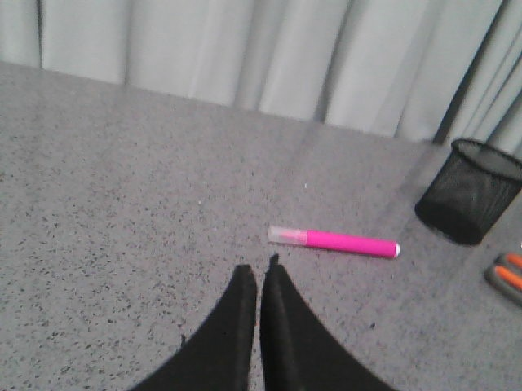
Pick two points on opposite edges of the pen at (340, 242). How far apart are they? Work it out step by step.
True size ≈ 13.1 cm
Edges: (267, 232), (398, 250)
Size in the image = √((398 − 267)² + (250 − 232)²) = 132 px
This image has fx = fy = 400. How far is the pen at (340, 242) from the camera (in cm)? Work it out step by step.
Distance from the camera = focal length × true size ÷ size in the image = 400 × 13.1 ÷ 132 = 39.7 cm
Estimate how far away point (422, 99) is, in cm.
69.6
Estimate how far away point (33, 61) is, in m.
0.534
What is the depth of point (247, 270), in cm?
10.7
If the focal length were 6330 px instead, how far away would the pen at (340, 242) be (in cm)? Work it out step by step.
Distance from the camera = focal length × true size ÷ size in the image = 6330 × 13.1 ÷ 132 = 628.2 cm
